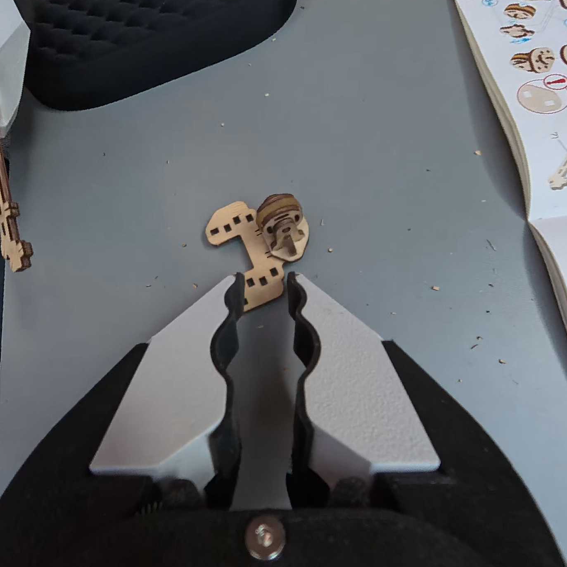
<question>Need depth of pixel x=532, y=402 from the camera. Measure in inches. Answer in JSON.</question>
<answer>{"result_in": 5.3}</answer>
<question>Which one is farther, camera-wise: pixel x=373, y=108 or pixel x=185, y=349? Answer in JSON.</question>
<answer>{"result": "pixel x=373, y=108"}</answer>
<question>Give me the range from the camera to pixel x=220, y=221. Measure in inches. Answer in JSON.</question>
<answer>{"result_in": 6.7}</answer>
<question>Which is closer to the camera if you compare pixel x=131, y=84 and pixel x=25, y=457? Answer in JSON.</question>
<answer>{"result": "pixel x=25, y=457"}</answer>
<question>Based on this photo, what's the distance between pixel x=25, y=457 and pixel x=532, y=402 in inches? Answer in JSON.</question>
<answer>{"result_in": 8.9}</answer>
<question>What depth does the camera see pixel x=508, y=310 at in inches? Answer in JSON.</question>
<answer>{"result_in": 5.9}</answer>
